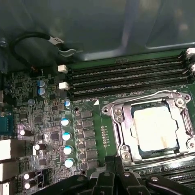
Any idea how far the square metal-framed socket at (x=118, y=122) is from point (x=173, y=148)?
6 centimeters
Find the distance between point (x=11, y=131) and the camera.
17 centimeters
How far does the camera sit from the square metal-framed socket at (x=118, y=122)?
17 centimeters
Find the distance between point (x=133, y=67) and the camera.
19 centimeters
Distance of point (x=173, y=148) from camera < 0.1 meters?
No
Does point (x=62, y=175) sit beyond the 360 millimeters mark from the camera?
No
